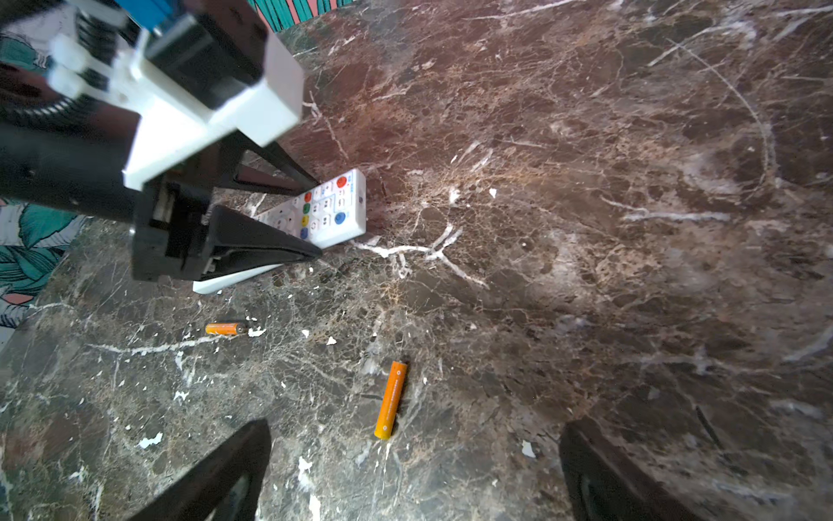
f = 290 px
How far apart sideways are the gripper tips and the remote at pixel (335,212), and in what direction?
Probably 5.3 centimetres left.

